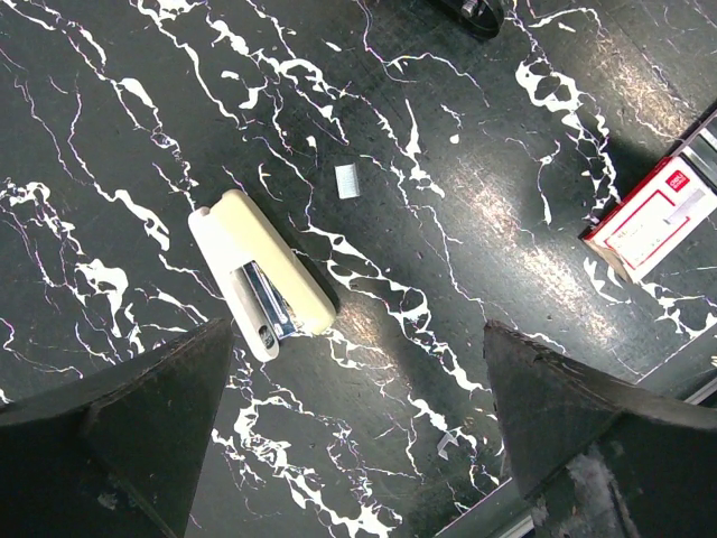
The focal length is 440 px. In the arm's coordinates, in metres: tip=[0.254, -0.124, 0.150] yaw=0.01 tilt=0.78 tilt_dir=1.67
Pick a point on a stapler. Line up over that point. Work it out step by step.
Stapler: at (275, 299)
Where the gripper would land: (375, 283)
Offset right in the picture ≈ -0.061 m
Offset up in the picture ≈ -0.009 m
Picture right, in the arm's axes = (cos(yaw), sin(yaw)) = (cos(0.01), sin(0.01)) = (1.000, 0.010)
Picture up, in the arm's axes = (-sin(yaw), cos(yaw)) = (-0.010, 1.000)
Move = offset right × picture right + offset up × picture up = -0.061 × (1.000, 0.010) + (-0.009) × (-0.010, 1.000) = (-0.061, -0.010) m
Target = tip + move = (0.254, -0.124) + (-0.061, -0.010) = (0.193, -0.134) m
Length of the move = √((-0.061)² + (-0.010)²) = 0.062 m
Lined up before the move (within 0.02 m)? 0.062 ≥ 0.02, so no
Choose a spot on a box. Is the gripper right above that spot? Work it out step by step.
Box: at (673, 201)
Where the gripper would land: (375, 283)
Offset right in the picture ≈ 0.176 m
Offset up in the picture ≈ 0.054 m
Picture right, in the arm's axes = (cos(yaw), sin(yaw)) = (cos(0.01), sin(0.01)) = (1.000, 0.010)
Picture up, in the arm's axes = (-sin(yaw), cos(yaw)) = (-0.010, 1.000)
Move = offset right × picture right + offset up × picture up = 0.176 × (1.000, 0.010) + 0.054 × (-0.010, 1.000) = (0.175, 0.056) m
Target = tip + move = (0.254, -0.124) + (0.175, 0.056) = (0.429, -0.068) m
Length of the move = √(0.175² + 0.056²) = 0.184 m
Lined up (within 0.02 m)? 0.184 ≥ 0.02, so no
